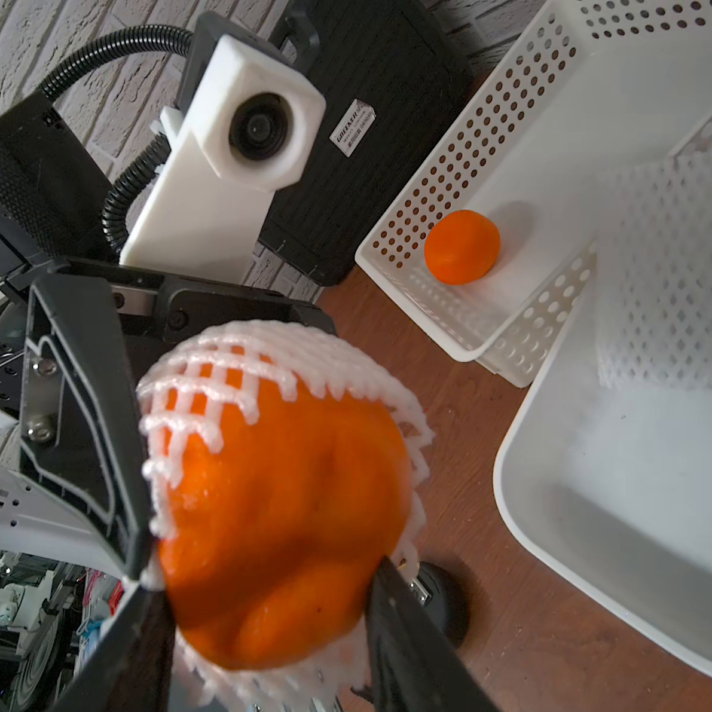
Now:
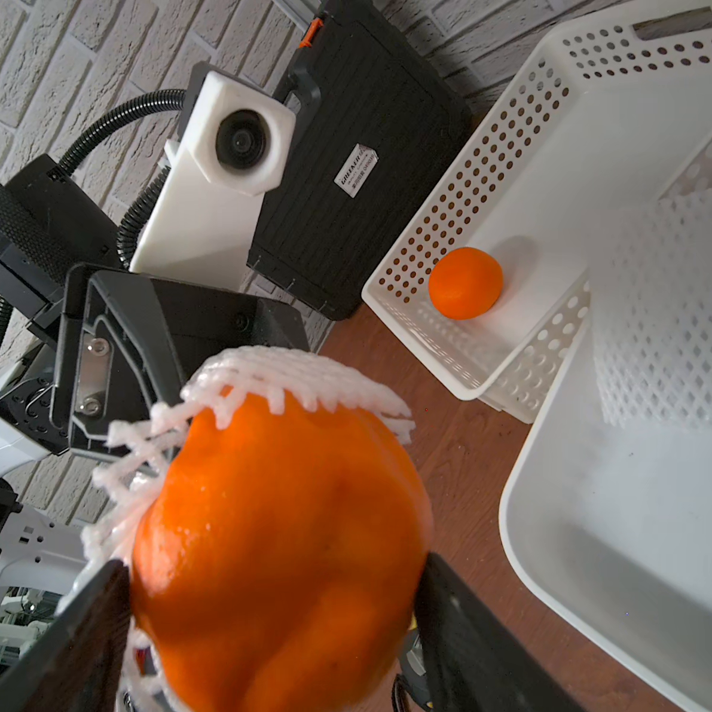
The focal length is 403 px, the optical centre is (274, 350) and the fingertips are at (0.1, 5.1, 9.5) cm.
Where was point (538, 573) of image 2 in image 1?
[529, 529]
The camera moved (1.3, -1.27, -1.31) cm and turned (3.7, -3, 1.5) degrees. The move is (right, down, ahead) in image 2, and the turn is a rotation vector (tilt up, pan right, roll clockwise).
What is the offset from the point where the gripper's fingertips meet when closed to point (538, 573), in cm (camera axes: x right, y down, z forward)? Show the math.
In image 1: (529, 529)
Lens distortion: small
Corrected for the turn = (529, 529) rotated by (-3.7, 3, -1.5) degrees = (574, 561)
Shift in x = 574 - 538 = 36 px
Pixels from centre = 574 - 274 = 300 px
Depth = (focal length * move right - pixels from centre * move ahead) / shift = (403 * 1.3 - 300 * (-1.31)) / 36 = (523.9 - (-393)) / 36 = 916.9 / 36 = 25.5 cm
Right of the camera ≈ 16.8 cm
Down from the camera ≈ 13.2 cm
From the fingertips = (right, down, depth) - fingertips = (16.8, 13.2, 25.5) - (0.1, 5.1, 9.5) = (16.7, 8.1, 16.0) cm
Between the fingers? no
